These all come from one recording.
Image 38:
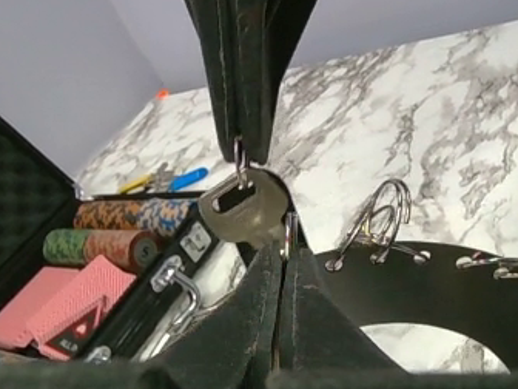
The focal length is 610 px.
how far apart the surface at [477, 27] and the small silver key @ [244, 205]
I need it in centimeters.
around 65.0 cm

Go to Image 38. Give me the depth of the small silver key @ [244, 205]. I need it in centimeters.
around 18.2 cm

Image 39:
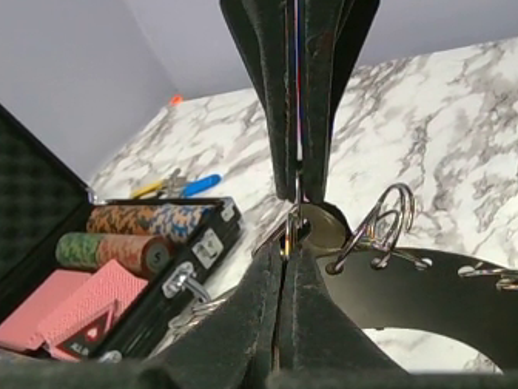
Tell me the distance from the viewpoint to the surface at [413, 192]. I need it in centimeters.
around 51.7 cm

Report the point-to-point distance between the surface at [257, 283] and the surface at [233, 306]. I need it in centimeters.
around 1.4 cm

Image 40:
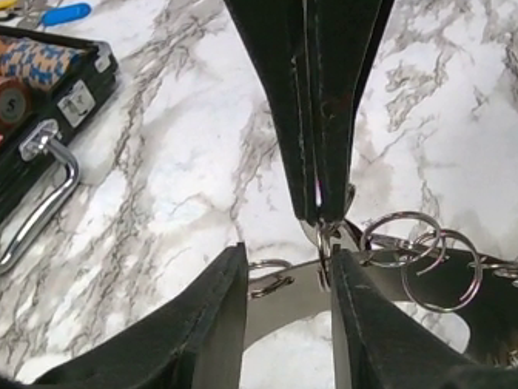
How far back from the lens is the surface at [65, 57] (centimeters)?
around 46.9 cm

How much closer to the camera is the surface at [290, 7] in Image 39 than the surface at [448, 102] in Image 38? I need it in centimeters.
44.2 cm

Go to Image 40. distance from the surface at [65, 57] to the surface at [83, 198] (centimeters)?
around 11.3 cm

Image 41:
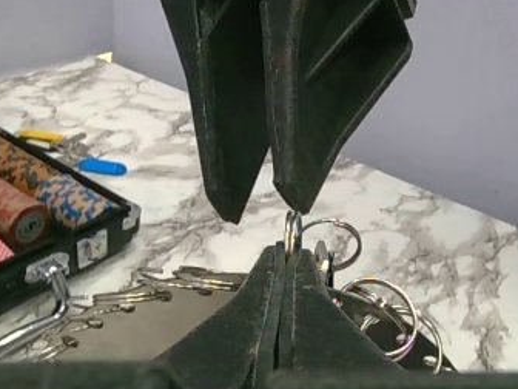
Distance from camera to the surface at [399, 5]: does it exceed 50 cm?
no

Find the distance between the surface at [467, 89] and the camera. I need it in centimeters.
around 70.2 cm

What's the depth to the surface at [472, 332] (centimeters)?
around 50.7 cm

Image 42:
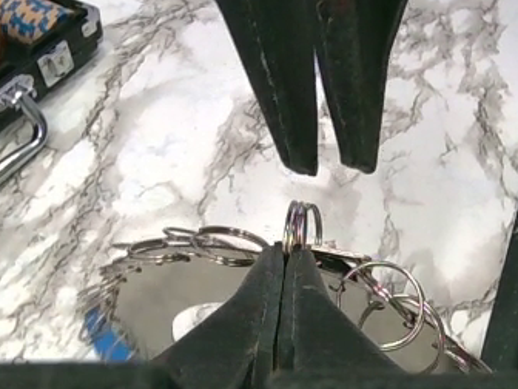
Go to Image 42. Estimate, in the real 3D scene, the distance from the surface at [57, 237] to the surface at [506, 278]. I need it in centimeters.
around 28.9 cm

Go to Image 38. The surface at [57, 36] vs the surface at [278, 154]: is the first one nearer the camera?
no

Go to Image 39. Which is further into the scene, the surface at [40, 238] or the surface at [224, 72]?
the surface at [224, 72]

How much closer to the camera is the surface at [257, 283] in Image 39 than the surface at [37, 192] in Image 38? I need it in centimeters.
57.1 cm

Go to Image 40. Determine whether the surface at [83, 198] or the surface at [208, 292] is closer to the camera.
the surface at [208, 292]

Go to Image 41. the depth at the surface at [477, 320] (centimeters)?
around 52.3 cm

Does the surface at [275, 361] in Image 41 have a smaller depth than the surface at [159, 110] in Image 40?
yes

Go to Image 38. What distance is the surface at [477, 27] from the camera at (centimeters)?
around 73.0 cm

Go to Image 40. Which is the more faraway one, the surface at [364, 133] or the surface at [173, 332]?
the surface at [364, 133]

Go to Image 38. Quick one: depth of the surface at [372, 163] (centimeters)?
around 55.9 cm

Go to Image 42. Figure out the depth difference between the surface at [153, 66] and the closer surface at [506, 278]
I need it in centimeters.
around 10.8 cm

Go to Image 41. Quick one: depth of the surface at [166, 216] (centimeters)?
around 58.7 cm

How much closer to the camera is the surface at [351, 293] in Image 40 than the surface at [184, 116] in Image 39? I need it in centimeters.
81.9 cm

